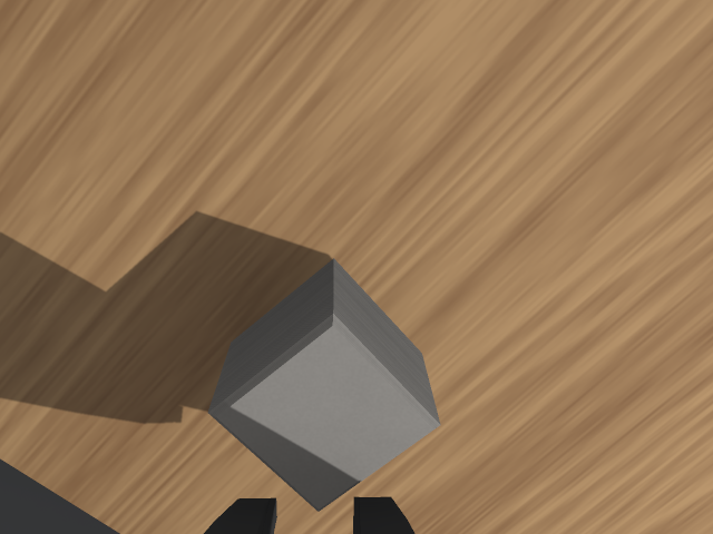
(1) How far from the camera would you say the cube at (324, 388) is? Give it in m. No need to be exact. Number only.
Solution: 0.13
(2) Camera-to-pixel (164, 215) range? Give it in m. No need to be exact. Number only.
Solution: 0.15
(3) What is the depth value of pixel (338, 11)? Give it in m. No need to be exact. Number only.
Solution: 0.14
(4) Which one is closer to the lens, pixel (316, 231) or pixel (178, 517), in this image?
Solution: pixel (316, 231)
(5) Can you measure pixel (316, 231) to the cube at (324, 388)? Give it in m. No need to be exact. Number only.
Solution: 0.04
(6) Guess how far pixel (15, 515) is from the lens. Give it in m. No need to be exact. Number only.
Solution: 0.36
(7) What is the distance between the camera and pixel (650, 47)? Give it in m. No need to be exact. Number only.
Solution: 0.14
(8) Under 0.089 meters from the camera, pixel (369, 198)?
Solution: no
